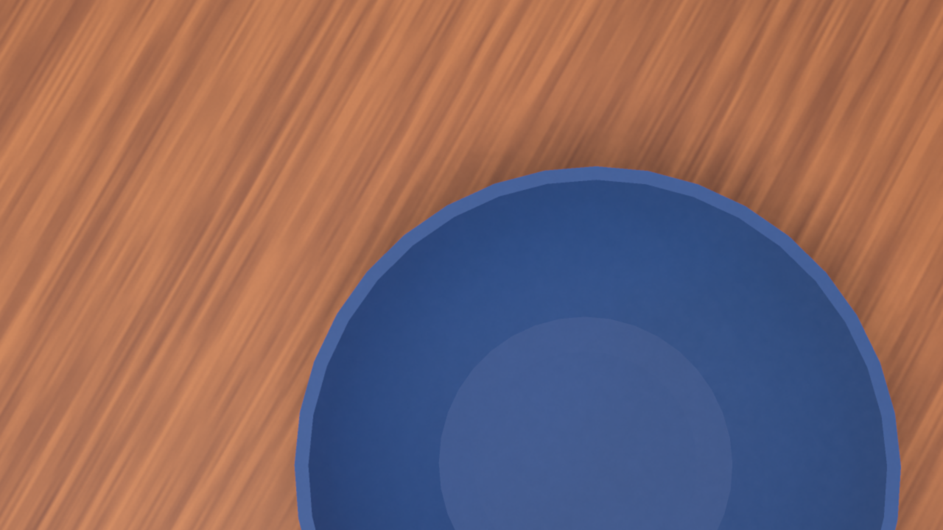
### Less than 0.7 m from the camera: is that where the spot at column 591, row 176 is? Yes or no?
yes

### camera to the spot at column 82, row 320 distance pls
That's 0.396 m.

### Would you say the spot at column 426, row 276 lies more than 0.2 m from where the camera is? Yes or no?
yes

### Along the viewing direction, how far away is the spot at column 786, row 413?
0.379 m, roughly.

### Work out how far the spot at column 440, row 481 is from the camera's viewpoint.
That's 0.388 m.

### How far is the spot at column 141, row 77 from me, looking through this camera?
Depth: 0.403 m.

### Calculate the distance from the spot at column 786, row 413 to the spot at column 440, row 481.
The distance is about 0.083 m.

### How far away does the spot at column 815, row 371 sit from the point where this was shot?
0.371 m or so.

